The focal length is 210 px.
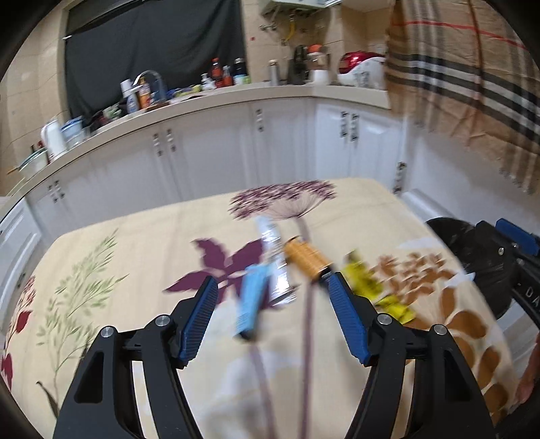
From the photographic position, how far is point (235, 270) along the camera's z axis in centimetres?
21.2

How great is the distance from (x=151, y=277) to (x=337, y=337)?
0.682 feet

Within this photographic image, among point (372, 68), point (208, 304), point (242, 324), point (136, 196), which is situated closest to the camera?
point (208, 304)

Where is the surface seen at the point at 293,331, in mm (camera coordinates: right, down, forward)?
(17, 86, 155)

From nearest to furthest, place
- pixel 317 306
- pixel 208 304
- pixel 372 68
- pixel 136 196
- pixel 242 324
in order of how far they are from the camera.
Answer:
pixel 208 304, pixel 242 324, pixel 317 306, pixel 372 68, pixel 136 196

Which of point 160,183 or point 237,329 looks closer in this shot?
point 237,329

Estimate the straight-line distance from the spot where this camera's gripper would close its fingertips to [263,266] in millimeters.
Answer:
81

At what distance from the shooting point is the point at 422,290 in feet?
0.533

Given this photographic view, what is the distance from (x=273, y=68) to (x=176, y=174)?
972 millimetres

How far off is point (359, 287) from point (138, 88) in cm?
140.5

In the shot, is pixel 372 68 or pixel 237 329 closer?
pixel 237 329

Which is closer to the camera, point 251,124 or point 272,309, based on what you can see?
point 272,309

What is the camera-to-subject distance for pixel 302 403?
0.349 feet

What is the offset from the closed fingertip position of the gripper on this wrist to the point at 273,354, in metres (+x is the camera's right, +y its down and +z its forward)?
(0.001, 0.066, 0.010)

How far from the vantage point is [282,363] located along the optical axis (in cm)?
13.3

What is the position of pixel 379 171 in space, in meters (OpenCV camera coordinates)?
(0.398, -0.207, 0.680)

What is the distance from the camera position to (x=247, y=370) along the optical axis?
130 millimetres

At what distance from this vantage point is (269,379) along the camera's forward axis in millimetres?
124

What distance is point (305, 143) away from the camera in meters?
1.069

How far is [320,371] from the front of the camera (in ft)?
0.411

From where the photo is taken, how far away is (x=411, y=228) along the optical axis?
23.4 cm

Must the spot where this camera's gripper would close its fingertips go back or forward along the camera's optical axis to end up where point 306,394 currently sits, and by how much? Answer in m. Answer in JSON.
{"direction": "back", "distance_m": 0.019}

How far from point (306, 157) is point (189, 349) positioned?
3.837ft

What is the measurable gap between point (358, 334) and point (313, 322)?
0.326 ft

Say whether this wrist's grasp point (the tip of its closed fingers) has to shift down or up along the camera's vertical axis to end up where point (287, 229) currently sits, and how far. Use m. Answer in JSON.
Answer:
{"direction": "up", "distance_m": 0.031}

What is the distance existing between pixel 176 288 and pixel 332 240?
0.184 meters

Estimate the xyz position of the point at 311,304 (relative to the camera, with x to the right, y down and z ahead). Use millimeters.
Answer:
(34, 70, 173)
